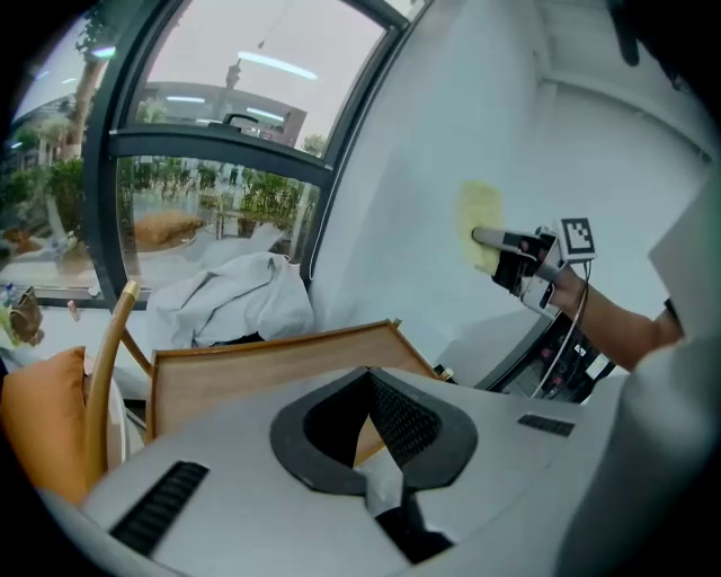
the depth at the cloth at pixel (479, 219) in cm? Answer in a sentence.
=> Measured from the camera, the cloth at pixel (479, 219) is 24.2 cm away.
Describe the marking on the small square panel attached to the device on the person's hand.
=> A black-and-white blocky square marker
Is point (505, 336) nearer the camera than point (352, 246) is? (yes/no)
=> no
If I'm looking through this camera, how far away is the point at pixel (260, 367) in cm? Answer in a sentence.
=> The estimated depth of the point at pixel (260, 367) from the camera is 29.8 cm.
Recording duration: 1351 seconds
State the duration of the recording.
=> The recording lasted 1351 seconds.
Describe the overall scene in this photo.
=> A wide-angle view shows a room with pale walls and a large window looking out on greenery. A person's arm wearing a device holds something yellow against the wall, while white fabric lies near the window and an orange cushion sits at the left. Part of a grey gripper fills the foreground.
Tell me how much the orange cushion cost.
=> The photo doesn't show what the cushion cost, so I can't tell.
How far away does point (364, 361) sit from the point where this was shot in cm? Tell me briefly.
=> The depth of point (364, 361) is 42.4 cm.
